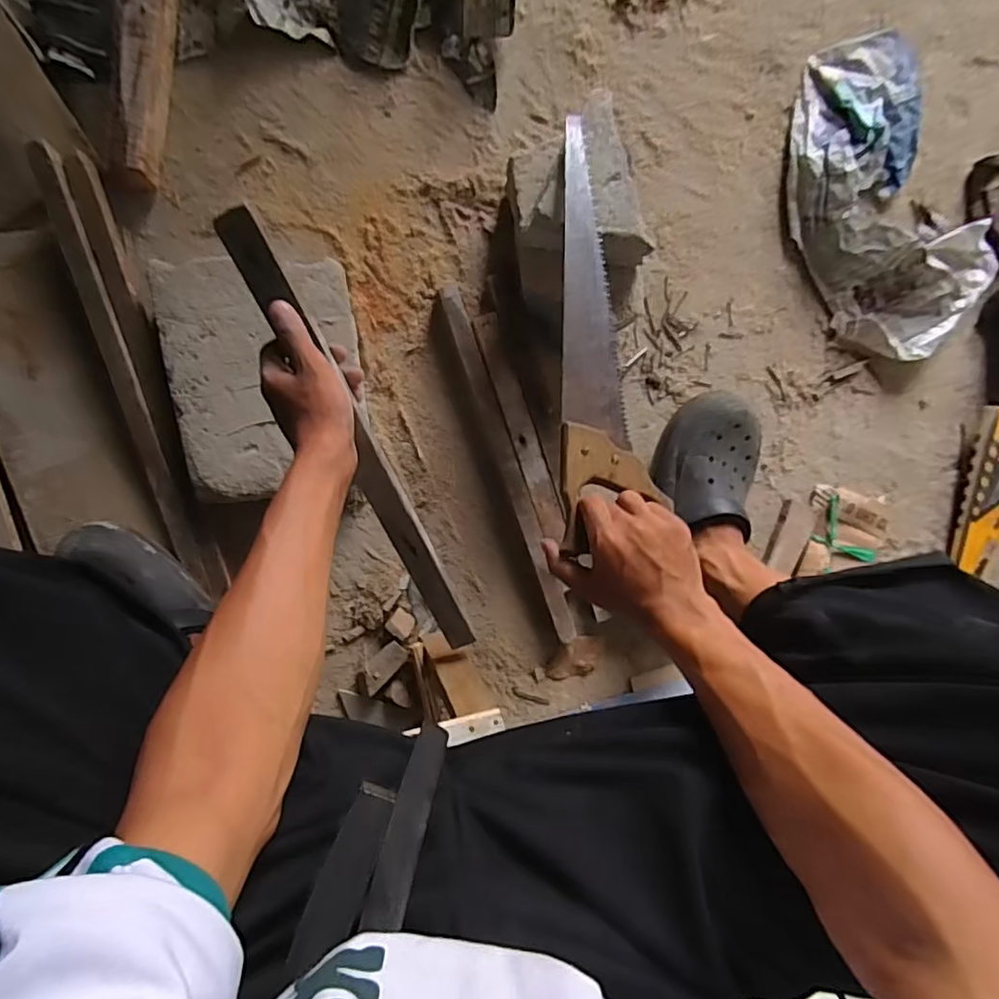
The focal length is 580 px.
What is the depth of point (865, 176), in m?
0.674
